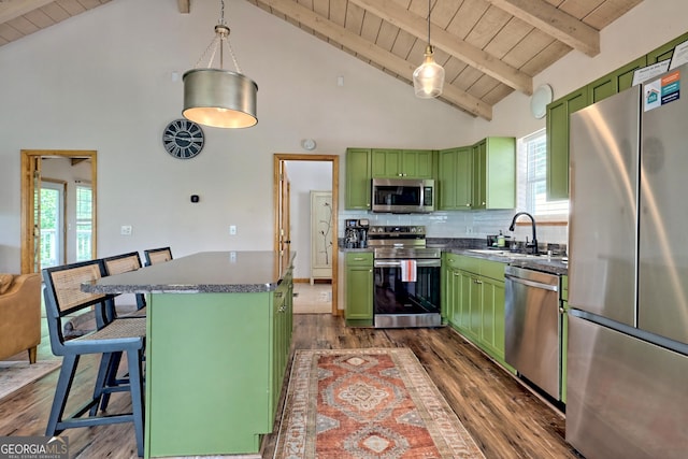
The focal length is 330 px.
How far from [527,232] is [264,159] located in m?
3.18

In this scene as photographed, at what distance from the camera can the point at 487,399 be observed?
2238 mm

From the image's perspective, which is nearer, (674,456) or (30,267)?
(674,456)

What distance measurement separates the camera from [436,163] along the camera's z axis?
13.9 ft

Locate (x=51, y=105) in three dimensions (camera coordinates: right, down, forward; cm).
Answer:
(-358, -151, 409)

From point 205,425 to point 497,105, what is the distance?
4.30 metres

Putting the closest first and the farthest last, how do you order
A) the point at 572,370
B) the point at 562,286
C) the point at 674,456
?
1. the point at 674,456
2. the point at 572,370
3. the point at 562,286

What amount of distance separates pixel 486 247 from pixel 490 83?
6.19 ft

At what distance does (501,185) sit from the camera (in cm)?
367

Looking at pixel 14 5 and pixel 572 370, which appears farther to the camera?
pixel 14 5

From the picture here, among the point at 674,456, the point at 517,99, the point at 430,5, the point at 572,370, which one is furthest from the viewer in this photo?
the point at 517,99

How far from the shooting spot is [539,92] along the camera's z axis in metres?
3.23

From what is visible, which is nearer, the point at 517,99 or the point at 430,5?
the point at 430,5

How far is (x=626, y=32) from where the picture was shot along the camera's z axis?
2328 mm

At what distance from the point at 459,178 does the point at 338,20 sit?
2340 mm

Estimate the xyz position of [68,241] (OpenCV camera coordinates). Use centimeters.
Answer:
(-540, 23, 656)

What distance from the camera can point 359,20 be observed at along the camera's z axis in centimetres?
373

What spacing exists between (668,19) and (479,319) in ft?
8.05

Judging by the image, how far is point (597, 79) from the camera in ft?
8.17

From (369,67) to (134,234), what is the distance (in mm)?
3709

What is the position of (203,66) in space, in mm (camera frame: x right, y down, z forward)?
(-1789, -2084, 4270)

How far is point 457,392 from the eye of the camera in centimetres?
232

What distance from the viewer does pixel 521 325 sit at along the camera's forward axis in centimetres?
241
